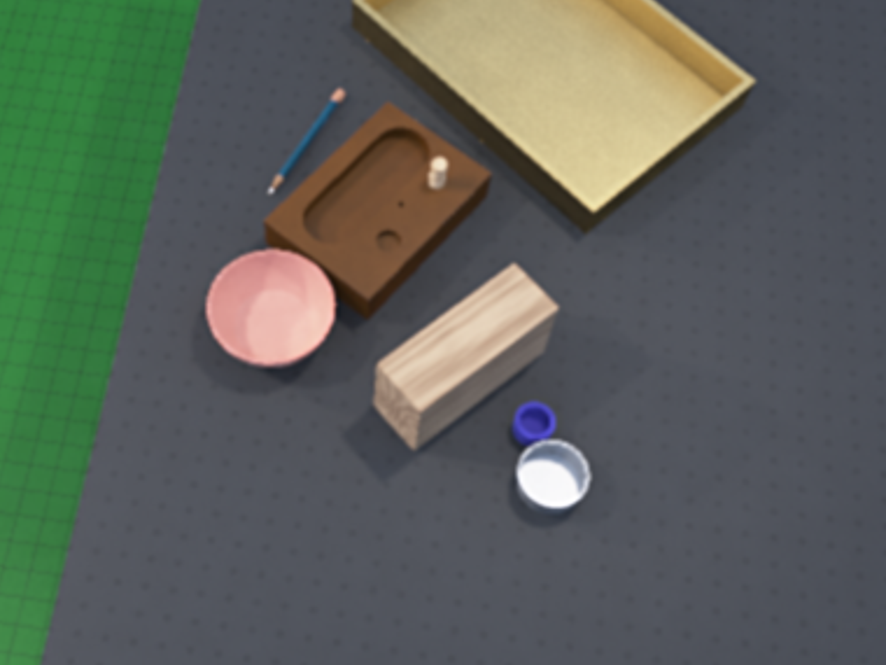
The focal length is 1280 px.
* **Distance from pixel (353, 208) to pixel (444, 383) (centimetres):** 22.3 cm
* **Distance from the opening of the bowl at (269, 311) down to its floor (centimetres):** 3.5 cm
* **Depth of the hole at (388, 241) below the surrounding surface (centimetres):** 0.7 cm
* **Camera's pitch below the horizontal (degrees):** 62 degrees
